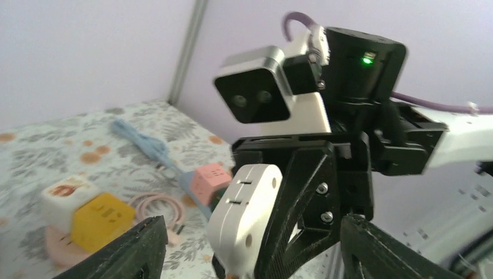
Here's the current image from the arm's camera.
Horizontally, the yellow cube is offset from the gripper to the left.
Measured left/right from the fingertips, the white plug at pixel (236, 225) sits 0.7 cm left.
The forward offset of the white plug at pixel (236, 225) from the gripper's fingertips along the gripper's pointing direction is 1.0 cm.
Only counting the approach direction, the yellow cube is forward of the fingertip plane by 19.9 cm.
